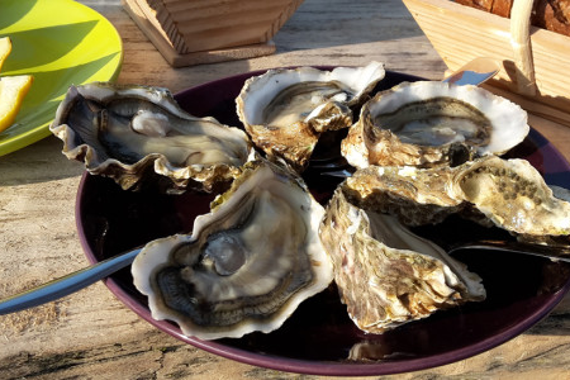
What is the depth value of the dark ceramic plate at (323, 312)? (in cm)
roughly 48.1cm
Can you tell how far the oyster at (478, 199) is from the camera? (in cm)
roughly 48.0cm
